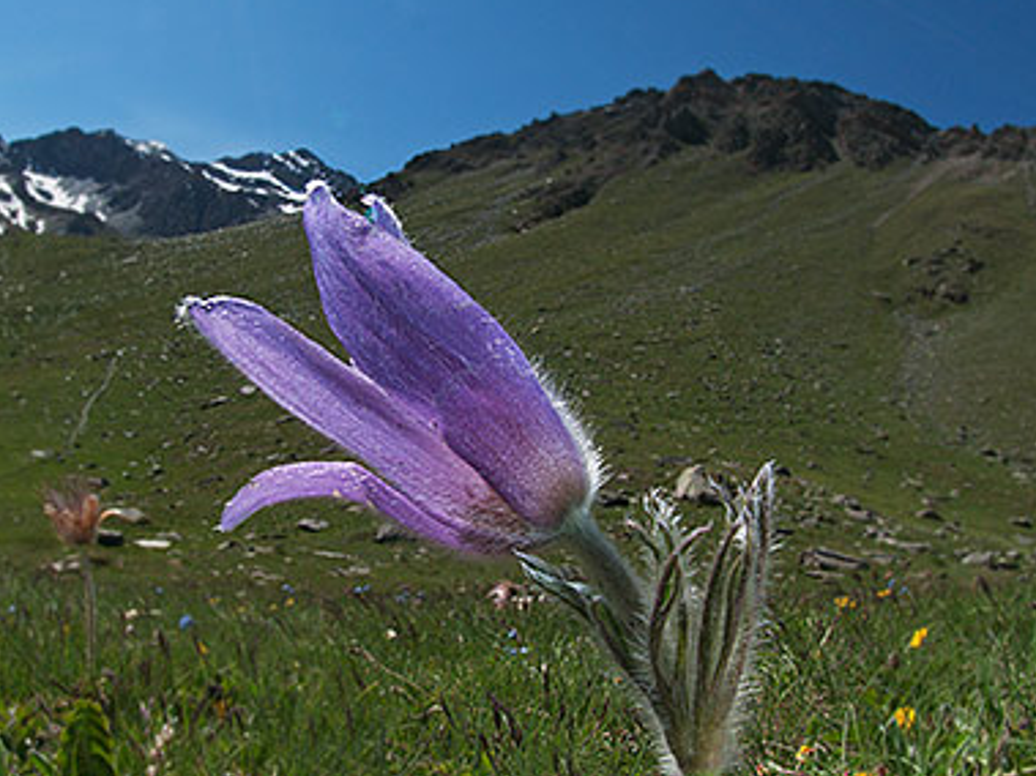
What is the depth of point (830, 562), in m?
6.294
